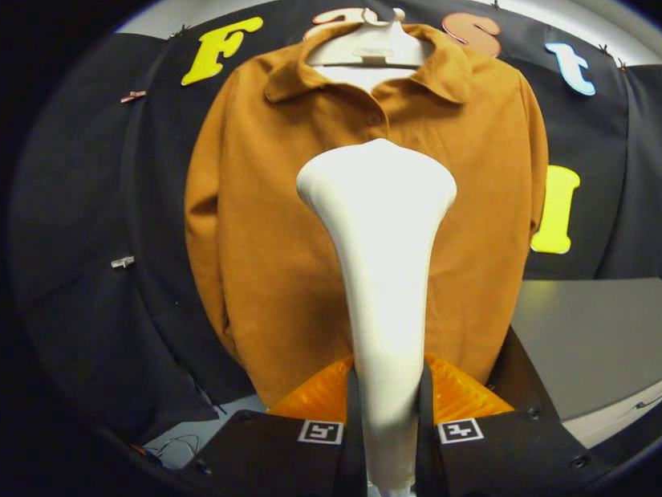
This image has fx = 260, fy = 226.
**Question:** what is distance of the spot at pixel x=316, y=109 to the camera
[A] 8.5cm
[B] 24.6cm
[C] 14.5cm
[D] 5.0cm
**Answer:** B

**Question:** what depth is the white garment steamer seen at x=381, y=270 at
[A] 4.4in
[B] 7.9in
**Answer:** A

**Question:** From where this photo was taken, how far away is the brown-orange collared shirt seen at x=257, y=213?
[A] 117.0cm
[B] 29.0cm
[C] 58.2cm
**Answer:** B

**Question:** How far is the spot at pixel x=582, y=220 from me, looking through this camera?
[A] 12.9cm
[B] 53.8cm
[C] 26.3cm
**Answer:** B

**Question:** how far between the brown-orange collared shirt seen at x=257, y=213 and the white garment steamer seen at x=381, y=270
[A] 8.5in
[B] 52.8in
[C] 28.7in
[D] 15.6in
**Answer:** A

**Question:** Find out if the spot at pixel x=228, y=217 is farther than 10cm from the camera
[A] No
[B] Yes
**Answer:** B

